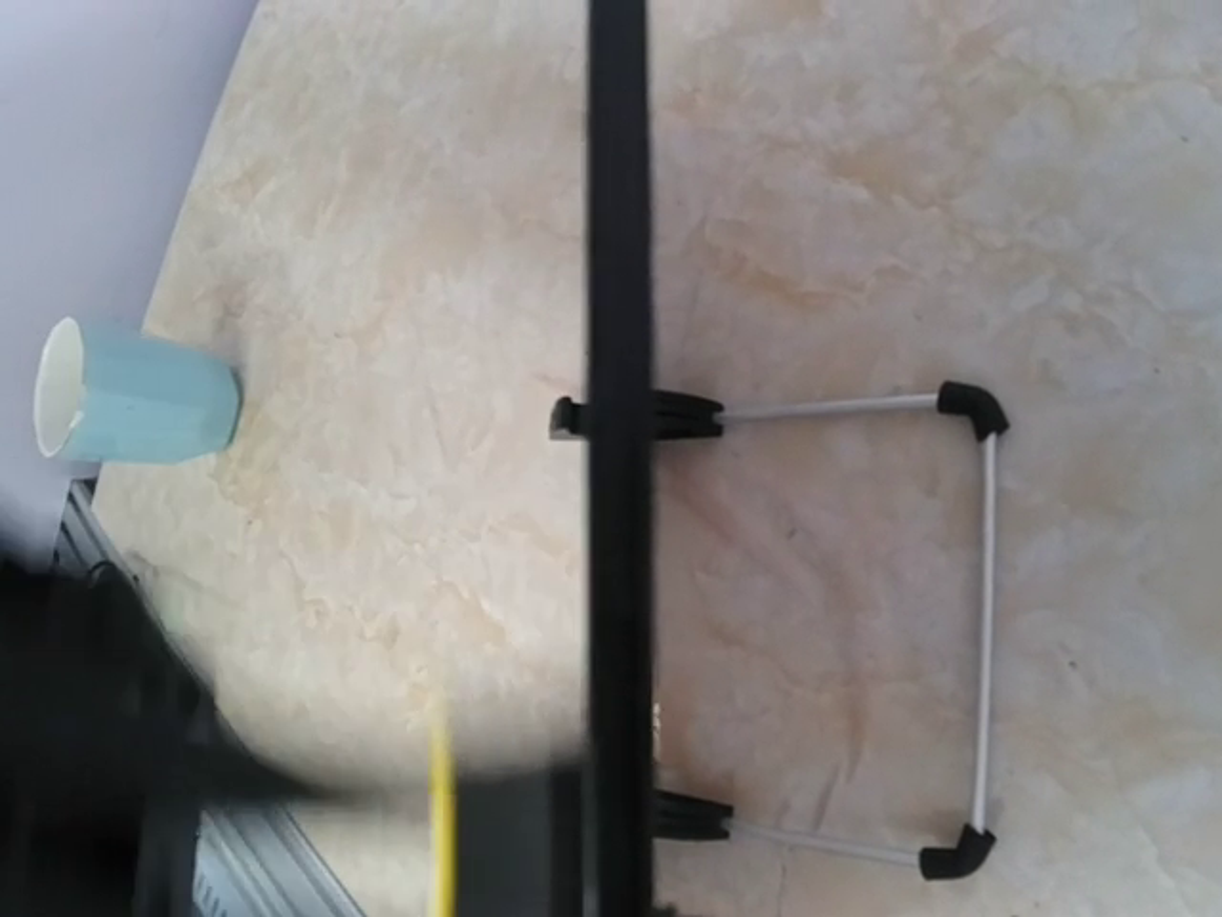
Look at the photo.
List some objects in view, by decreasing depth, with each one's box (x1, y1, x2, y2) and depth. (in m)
1. light blue cup: [34, 319, 241, 464], 0.512 m
2. black metal folding stand: [550, 382, 1010, 881], 0.352 m

